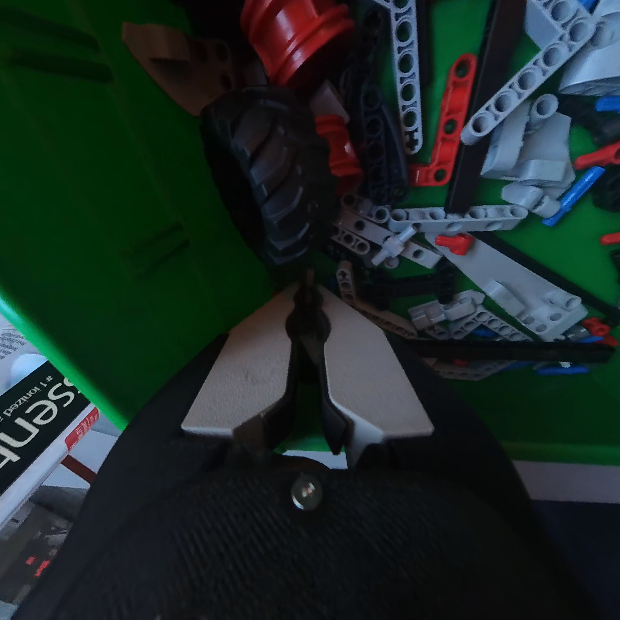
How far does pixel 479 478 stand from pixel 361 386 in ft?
0.107

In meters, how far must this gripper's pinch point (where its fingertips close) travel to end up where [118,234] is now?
0.097

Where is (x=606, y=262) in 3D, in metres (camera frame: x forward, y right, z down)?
(0.122, 0.139, -0.022)

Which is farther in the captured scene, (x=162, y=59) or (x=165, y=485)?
(x=162, y=59)

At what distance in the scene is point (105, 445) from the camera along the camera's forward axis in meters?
0.329

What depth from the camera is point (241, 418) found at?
67mm

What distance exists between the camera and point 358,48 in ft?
0.296

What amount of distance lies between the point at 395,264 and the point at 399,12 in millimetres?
90

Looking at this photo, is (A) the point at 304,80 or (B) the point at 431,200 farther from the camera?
(B) the point at 431,200

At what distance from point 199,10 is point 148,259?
80 mm

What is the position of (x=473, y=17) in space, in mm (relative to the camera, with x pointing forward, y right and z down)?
(86, 54, -97)

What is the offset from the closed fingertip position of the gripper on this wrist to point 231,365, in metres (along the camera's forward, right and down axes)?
(-0.070, -0.025, 0.032)

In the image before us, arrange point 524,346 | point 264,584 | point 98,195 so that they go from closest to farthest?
point 264,584 → point 98,195 → point 524,346

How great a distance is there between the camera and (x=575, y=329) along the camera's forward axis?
13.9cm

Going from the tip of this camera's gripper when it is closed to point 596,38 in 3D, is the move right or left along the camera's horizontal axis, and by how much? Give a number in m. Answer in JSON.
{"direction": "right", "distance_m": 0.089}

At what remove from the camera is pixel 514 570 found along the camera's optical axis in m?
0.041

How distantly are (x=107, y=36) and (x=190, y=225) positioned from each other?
0.050 meters

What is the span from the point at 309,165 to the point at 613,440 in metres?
0.192

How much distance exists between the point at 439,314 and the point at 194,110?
148 mm

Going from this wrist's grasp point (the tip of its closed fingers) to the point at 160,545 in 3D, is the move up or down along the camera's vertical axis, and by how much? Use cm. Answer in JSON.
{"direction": "down", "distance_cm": 5.4}

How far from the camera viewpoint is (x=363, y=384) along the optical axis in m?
0.076

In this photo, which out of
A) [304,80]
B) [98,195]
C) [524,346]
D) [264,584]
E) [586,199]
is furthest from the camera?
[524,346]

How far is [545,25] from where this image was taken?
7.8 cm

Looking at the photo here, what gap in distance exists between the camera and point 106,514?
50 millimetres

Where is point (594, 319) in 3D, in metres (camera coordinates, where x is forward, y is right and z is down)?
(0.136, 0.149, 0.005)

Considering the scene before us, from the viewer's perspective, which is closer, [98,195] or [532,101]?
[98,195]

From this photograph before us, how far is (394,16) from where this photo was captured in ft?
0.274
